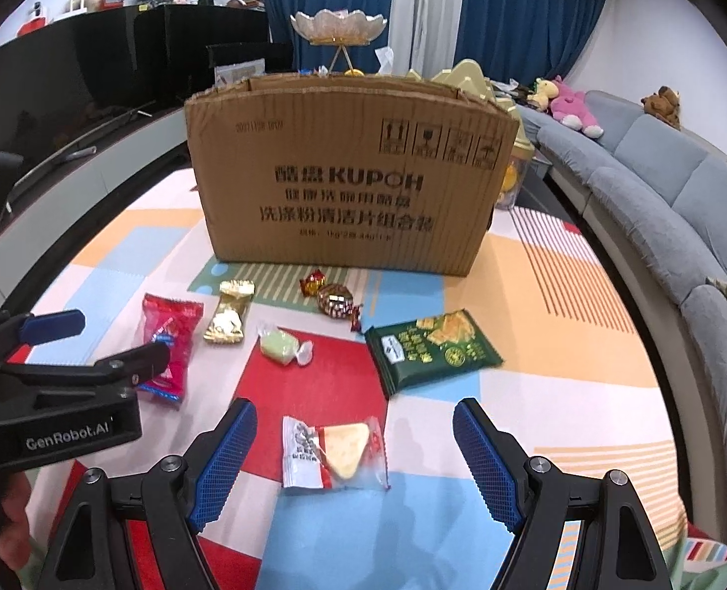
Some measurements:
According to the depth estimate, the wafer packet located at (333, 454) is 0.14 metres from the camera.
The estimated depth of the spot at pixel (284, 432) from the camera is 0.15 metres.
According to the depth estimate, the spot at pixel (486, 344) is 0.21 metres from the camera.
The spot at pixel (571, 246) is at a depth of 0.35 metres.
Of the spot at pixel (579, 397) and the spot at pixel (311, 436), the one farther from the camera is the spot at pixel (579, 397).
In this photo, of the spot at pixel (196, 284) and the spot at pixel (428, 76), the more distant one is the spot at pixel (428, 76).
